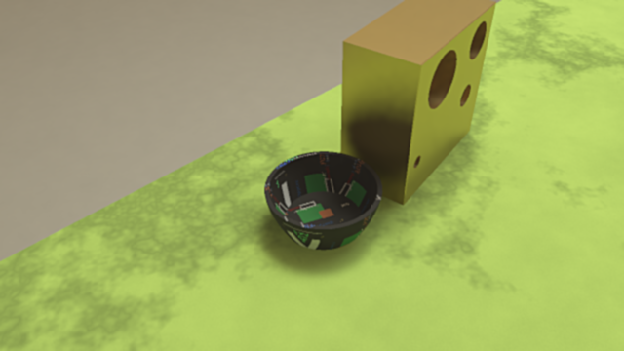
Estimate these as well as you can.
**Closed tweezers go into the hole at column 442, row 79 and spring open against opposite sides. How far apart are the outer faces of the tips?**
0.04 m

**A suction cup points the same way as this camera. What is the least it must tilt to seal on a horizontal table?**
50 degrees

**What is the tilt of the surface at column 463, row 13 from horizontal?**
0 degrees

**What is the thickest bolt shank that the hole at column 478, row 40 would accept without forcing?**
0.03 m

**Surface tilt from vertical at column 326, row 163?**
14 degrees

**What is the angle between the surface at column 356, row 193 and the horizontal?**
66 degrees

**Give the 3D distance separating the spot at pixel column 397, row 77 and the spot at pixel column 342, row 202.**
0.10 m

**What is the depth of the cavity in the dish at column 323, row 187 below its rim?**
0.03 m

